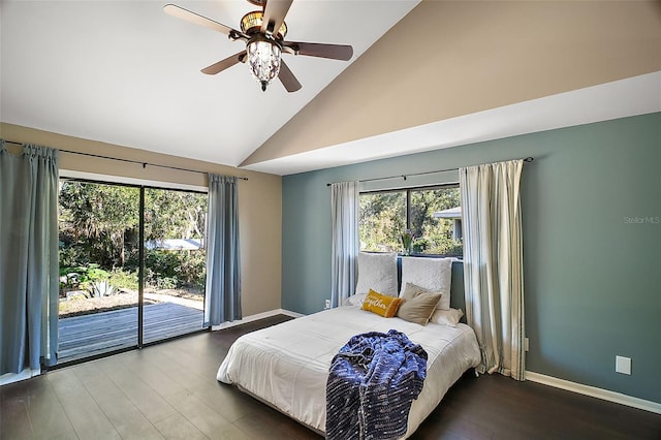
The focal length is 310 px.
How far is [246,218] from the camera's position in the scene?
16.1 feet

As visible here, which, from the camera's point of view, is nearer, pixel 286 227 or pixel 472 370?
pixel 472 370

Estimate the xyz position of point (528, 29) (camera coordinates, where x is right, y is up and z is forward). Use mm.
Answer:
(1429, 1377, 2217)

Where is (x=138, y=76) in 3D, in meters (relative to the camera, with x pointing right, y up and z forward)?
(-1.75, 1.31, 2.81)

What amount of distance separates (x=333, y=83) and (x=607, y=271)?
10.5 ft

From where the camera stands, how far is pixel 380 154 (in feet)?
12.8

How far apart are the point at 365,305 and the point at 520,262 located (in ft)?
5.55

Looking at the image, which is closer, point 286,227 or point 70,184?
point 70,184

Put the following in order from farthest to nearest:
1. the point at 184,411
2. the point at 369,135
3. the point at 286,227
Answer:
1. the point at 286,227
2. the point at 369,135
3. the point at 184,411

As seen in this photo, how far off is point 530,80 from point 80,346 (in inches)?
207

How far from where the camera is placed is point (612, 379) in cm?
263

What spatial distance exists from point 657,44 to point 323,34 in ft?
7.71

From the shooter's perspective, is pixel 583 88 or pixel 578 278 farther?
pixel 578 278

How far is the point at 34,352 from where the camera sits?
9.59 ft

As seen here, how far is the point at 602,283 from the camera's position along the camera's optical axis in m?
2.70

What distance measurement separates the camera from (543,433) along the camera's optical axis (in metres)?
2.18

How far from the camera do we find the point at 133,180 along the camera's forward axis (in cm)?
375

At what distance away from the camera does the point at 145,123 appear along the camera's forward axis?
3375mm

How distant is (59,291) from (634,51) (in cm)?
527

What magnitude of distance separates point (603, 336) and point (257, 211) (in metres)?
4.48

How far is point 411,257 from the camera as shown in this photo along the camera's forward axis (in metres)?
3.73

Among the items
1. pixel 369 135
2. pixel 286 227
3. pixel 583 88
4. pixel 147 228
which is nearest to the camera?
pixel 583 88

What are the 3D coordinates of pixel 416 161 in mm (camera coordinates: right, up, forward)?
(1088, 736, 3871)
